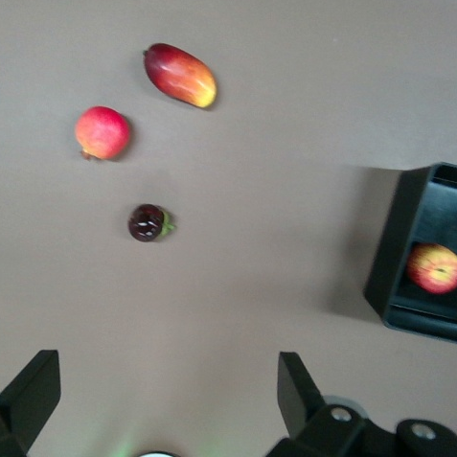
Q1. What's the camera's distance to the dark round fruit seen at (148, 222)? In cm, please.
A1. It's about 58.3 cm away.

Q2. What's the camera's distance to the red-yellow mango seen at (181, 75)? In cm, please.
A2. It's about 54.2 cm away.

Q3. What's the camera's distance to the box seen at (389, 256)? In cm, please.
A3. It's about 56.3 cm away.

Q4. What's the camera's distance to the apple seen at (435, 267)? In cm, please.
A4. It's about 54.5 cm away.

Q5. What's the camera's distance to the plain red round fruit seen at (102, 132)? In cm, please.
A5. It's about 54.9 cm away.

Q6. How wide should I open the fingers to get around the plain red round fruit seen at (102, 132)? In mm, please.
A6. Close to 82 mm.

